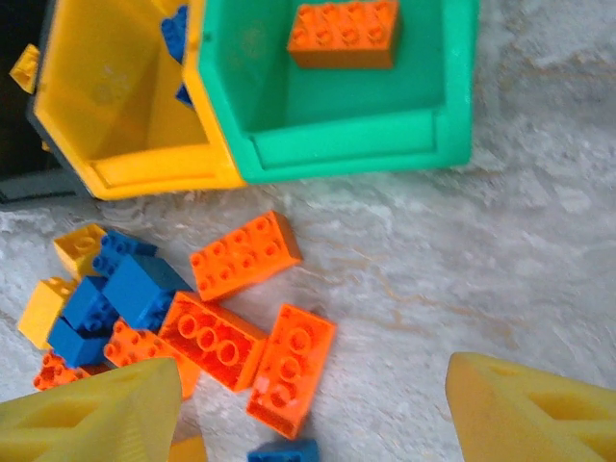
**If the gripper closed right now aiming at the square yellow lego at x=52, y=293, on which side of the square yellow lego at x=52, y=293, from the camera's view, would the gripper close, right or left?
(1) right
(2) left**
(1) right

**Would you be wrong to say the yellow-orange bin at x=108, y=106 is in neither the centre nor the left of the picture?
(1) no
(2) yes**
(2) yes

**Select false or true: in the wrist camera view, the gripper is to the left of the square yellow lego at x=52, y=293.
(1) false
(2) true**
(1) false

